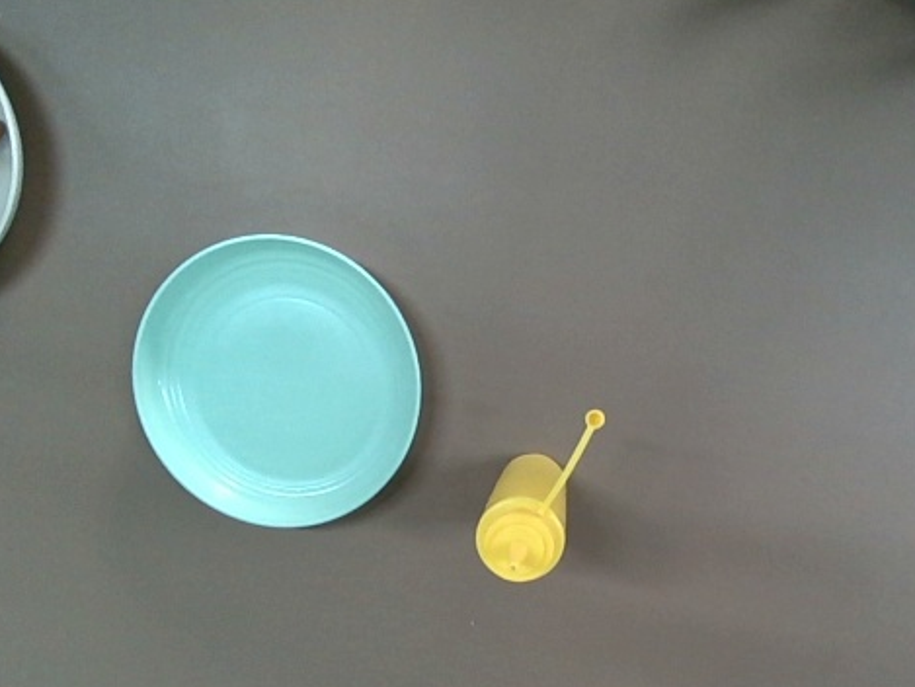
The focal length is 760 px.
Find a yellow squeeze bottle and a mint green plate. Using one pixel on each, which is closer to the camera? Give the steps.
Yellow squeeze bottle: pixel (527, 508), depth ≈ 40.8 cm
Mint green plate: pixel (276, 356), depth ≈ 52.8 cm
Depths: 40.8 < 52.8
Closer to the camera: yellow squeeze bottle
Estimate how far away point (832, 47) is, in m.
0.489
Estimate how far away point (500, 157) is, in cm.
50.6
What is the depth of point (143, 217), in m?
0.519
